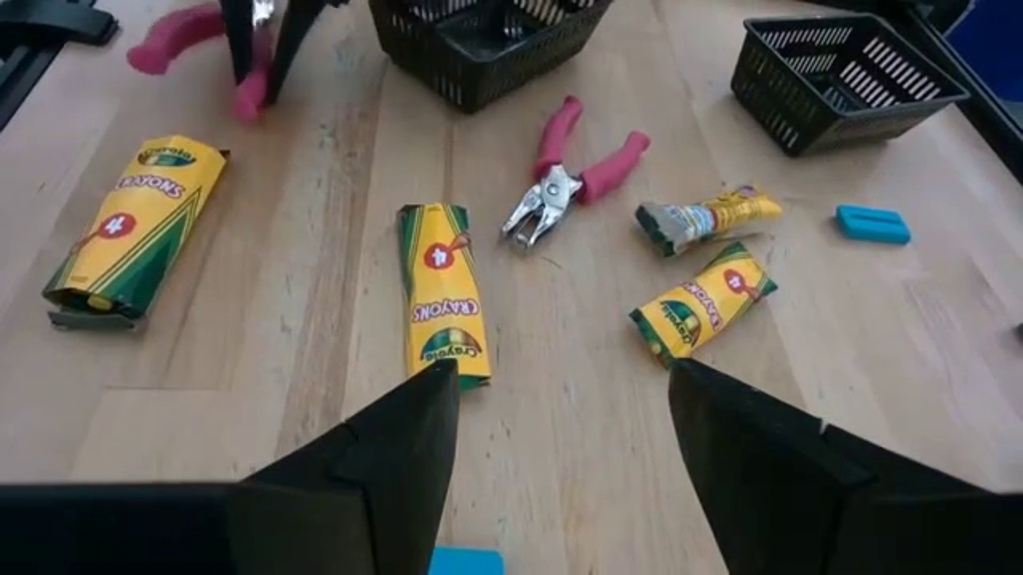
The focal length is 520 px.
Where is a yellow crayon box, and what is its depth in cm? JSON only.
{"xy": [438, 264], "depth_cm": 24.9}
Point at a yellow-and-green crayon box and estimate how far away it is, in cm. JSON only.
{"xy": [101, 288], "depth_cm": 21.1}
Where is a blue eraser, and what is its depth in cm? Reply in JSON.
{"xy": [871, 224], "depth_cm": 35.5}
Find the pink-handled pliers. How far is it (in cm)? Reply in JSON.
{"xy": [560, 189], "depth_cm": 30.4}
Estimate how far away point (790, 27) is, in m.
0.417
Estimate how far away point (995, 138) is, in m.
0.469
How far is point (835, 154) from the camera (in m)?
0.412
